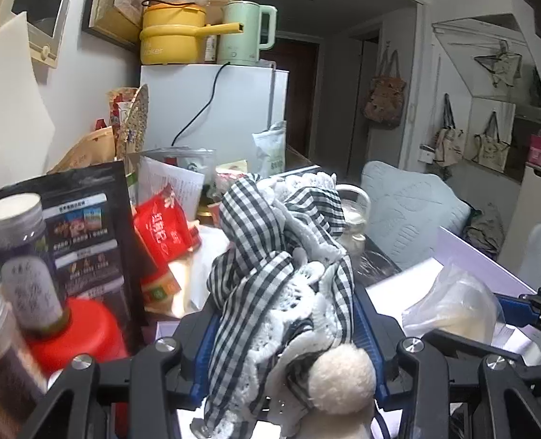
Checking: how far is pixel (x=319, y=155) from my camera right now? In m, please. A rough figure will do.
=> 3.78 m.
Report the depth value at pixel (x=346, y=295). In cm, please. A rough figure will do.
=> Approximately 10 cm.
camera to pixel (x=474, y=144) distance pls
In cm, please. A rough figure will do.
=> Its depth is about 193 cm.
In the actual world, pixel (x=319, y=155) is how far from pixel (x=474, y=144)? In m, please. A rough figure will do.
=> Around 2.13 m, point to point.
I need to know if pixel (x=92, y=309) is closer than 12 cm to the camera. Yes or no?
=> no
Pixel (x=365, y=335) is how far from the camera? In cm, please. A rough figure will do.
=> 8 cm, roughly.
